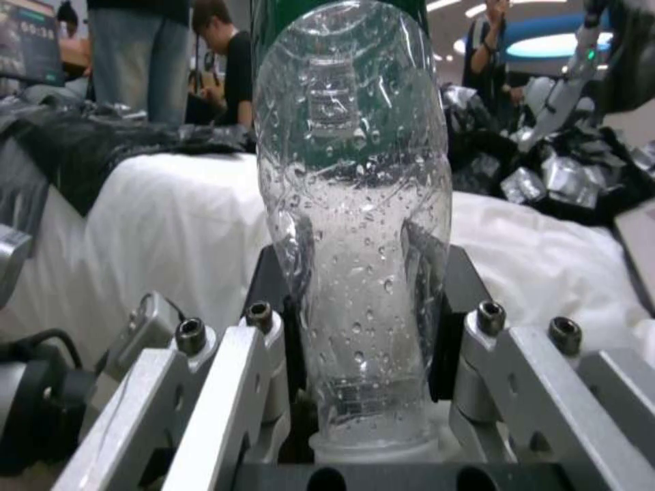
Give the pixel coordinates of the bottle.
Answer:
[355,204]

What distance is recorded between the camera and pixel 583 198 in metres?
0.591

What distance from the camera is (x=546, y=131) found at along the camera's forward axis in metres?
0.700

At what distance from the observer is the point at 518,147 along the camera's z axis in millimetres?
704

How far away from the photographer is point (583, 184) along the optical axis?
59.7cm

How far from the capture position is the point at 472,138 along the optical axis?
0.759 meters
